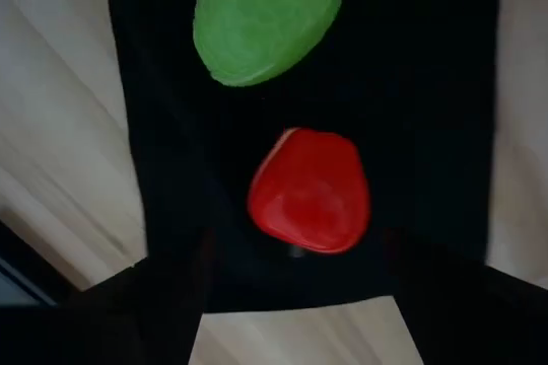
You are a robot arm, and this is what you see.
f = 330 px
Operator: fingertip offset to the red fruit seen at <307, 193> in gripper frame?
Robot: Right by 5mm; up by 5mm; forward by 32mm
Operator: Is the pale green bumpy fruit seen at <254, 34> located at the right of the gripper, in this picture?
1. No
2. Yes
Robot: 1. No
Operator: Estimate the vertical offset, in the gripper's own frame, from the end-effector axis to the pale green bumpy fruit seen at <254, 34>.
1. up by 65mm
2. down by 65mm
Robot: 1. up by 65mm
